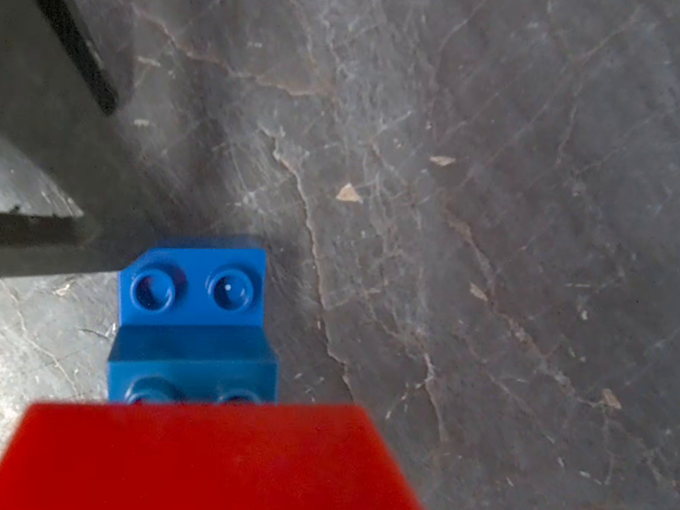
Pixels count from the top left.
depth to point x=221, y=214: 5.0 in
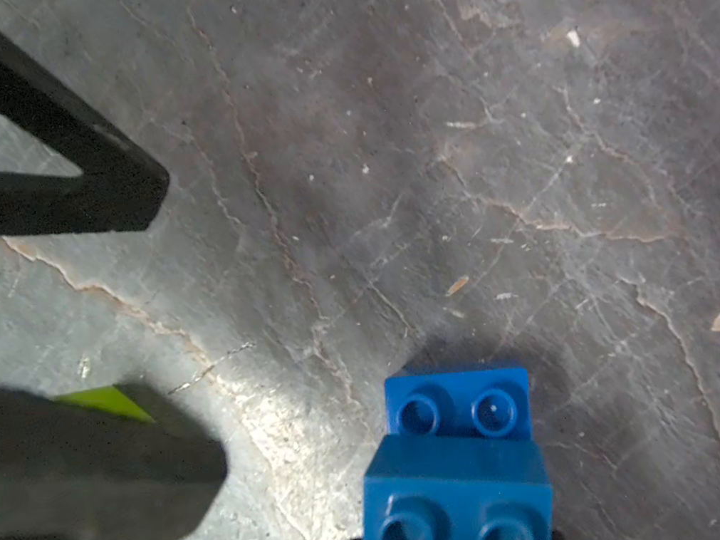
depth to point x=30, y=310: 6.1 in
